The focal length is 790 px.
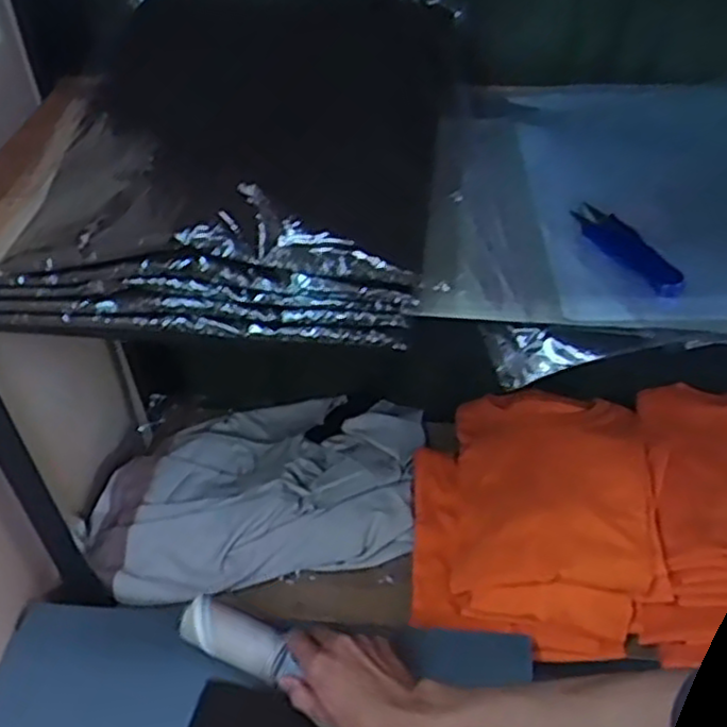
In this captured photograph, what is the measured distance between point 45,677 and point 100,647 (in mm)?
55

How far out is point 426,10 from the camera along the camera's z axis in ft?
2.11

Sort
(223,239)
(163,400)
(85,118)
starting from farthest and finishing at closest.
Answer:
(163,400) > (85,118) > (223,239)

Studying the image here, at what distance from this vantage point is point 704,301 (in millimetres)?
460

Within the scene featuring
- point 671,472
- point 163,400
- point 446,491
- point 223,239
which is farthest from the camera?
point 163,400

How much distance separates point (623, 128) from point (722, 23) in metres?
0.11

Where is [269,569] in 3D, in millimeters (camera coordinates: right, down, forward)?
(-104, 227, 868)

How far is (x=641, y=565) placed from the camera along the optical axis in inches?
30.71

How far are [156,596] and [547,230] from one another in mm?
586

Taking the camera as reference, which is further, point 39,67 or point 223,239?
point 39,67

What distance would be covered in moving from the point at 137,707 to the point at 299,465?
0.32 m

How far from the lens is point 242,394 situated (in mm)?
1081

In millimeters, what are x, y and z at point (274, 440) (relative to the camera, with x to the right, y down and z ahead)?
(-117, 102, 1037)

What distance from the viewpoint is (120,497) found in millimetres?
928

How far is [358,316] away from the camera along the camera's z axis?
45.9 centimetres

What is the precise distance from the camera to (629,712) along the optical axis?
22.15 inches

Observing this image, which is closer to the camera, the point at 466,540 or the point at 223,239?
the point at 223,239

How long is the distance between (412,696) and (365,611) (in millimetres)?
223

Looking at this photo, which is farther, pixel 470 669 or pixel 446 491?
pixel 446 491

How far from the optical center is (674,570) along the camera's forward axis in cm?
79.5

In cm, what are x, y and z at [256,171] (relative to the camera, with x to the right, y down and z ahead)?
(-11.3, -20.4, 83.4)

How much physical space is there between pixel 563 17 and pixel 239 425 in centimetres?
63.7

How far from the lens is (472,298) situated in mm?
475
